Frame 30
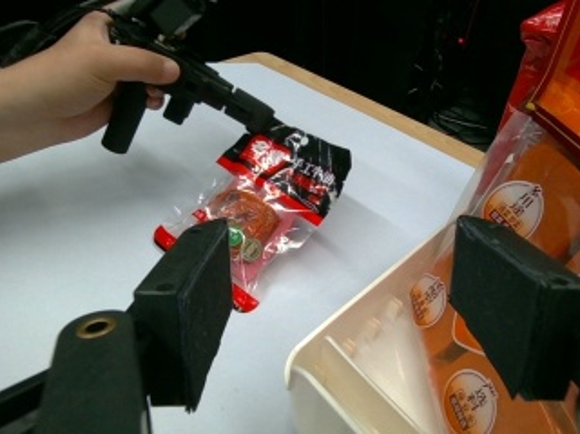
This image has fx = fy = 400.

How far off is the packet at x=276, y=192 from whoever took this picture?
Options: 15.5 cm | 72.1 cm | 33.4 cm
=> 33.4 cm
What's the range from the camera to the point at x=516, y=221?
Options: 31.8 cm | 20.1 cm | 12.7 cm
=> 20.1 cm
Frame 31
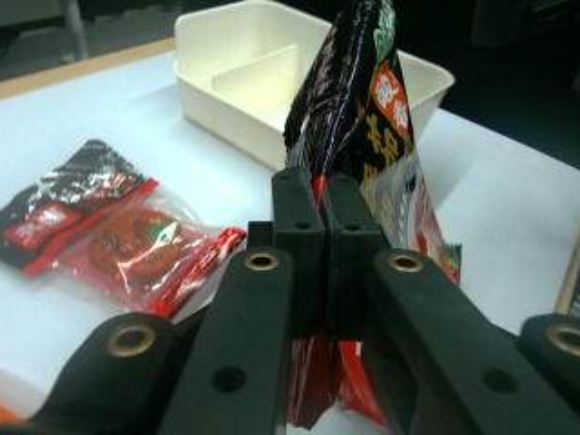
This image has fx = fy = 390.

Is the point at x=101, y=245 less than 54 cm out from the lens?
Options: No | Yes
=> Yes
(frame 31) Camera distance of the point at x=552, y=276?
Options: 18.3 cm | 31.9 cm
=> 31.9 cm
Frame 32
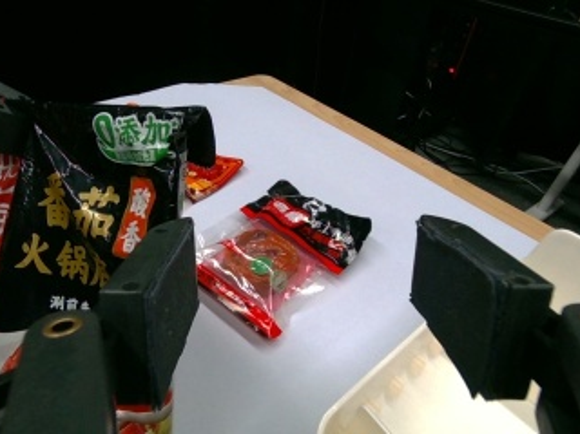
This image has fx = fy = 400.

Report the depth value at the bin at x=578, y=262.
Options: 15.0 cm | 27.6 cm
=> 27.6 cm
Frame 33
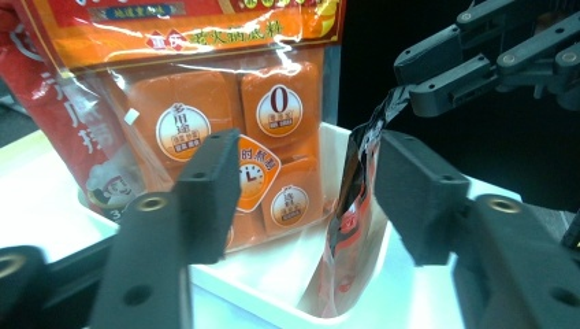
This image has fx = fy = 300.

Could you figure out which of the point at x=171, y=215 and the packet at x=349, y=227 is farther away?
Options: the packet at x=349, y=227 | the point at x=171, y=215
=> the packet at x=349, y=227
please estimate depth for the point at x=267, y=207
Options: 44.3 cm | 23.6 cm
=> 23.6 cm
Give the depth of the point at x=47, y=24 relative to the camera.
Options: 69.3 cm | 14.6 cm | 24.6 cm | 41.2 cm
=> 14.6 cm
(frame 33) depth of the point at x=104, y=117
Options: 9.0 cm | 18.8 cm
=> 18.8 cm
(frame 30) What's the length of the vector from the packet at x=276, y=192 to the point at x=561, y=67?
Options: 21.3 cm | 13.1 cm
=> 21.3 cm
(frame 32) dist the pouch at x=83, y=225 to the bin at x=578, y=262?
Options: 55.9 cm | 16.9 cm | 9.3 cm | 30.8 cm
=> 30.8 cm
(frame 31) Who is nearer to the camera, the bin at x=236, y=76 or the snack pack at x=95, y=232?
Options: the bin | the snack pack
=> the snack pack
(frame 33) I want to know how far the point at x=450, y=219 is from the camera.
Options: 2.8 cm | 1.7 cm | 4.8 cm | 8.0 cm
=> 8.0 cm
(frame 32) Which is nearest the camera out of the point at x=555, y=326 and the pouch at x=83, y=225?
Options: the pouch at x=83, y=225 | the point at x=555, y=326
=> the point at x=555, y=326
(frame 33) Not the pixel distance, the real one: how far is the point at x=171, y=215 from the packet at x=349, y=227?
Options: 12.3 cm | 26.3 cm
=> 12.3 cm
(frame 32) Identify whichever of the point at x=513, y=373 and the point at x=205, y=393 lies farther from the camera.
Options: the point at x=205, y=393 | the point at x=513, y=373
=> the point at x=205, y=393
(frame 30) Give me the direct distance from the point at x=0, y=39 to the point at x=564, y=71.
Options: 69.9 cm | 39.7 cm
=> 39.7 cm
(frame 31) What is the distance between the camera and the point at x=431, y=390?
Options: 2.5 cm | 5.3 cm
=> 5.3 cm
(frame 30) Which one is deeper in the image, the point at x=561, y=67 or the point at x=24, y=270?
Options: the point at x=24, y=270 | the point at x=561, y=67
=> the point at x=24, y=270
